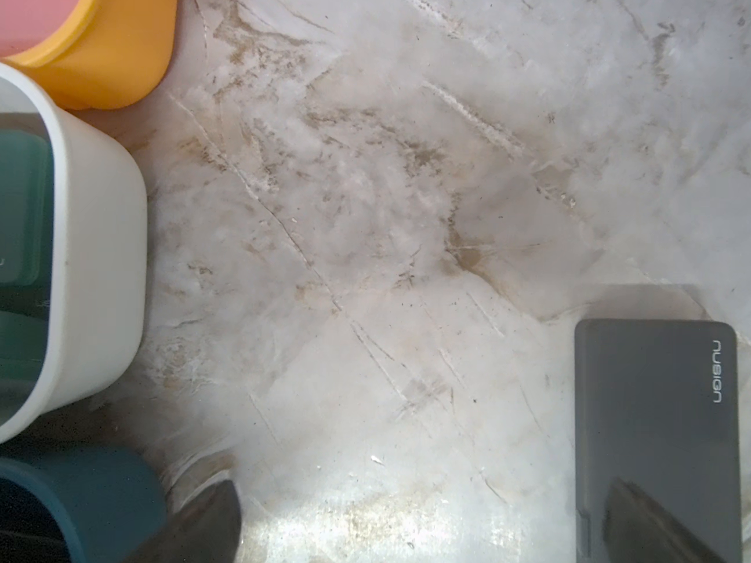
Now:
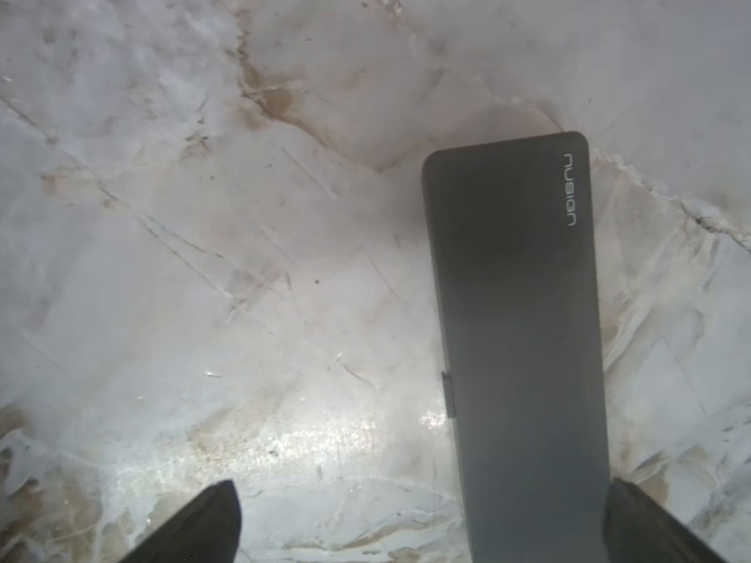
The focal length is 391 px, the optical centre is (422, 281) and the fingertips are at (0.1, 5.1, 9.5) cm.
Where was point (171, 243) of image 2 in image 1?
[370, 348]
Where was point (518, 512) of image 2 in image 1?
out of view
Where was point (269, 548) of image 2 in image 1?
out of view
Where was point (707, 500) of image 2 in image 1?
out of view
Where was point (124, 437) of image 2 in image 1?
[298, 497]
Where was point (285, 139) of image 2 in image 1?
[470, 285]
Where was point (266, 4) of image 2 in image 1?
[474, 191]
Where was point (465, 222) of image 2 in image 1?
[617, 381]
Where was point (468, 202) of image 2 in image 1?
[622, 365]
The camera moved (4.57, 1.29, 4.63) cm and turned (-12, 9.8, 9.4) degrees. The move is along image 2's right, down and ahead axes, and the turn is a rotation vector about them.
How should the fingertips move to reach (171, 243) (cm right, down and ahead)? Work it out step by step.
In image 1: (370, 348)
Lens distortion: small
Corrected for the turn = (370, 348) rotated by (12, -9.8, -9.4) degrees = (306, 280)
Disparity in x = 306 - 171 = 135 px
Pixels from centre = 306 - 422 = -116 px
Depth = (focal length × move right - pixels from centre × move ahead) / disparity = (391 × 4.57 - (-116) × 4.63) / 135 = (1786.87 - (-537.08)) / 135 = 2323.95 / 135 = 17.2 cm
Right of the camera = (x - centre x) × depth / focal length = (171 - 422) × 17.2 / 391 = -11.0 cm
Down from the camera = (y - centre y) × depth / focal length = (243 - 281) × 17.2 / 391 = -1.7 cm
Offset = (right, down, depth) - fingertips = (-11.0, -1.7, 17.2) - (0.1, 5.1, 9.5) = (-11.1, -6.8, 7.7) cm
Between the fingers? no
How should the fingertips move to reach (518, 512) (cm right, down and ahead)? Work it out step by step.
In image 1: out of view, so can't triangulate
Depth ≈ 17.8 cm
Right of the camera ≈ 4.4 cm
Down from the camera ≈ 9.8 cm
Offset = (right, down, depth) - fingertips = (4.4, 9.8, 17.8) - (0.1, 5.1, 9.5) = (4.3, 4.7, 8.3) cm
Between the fingers? no
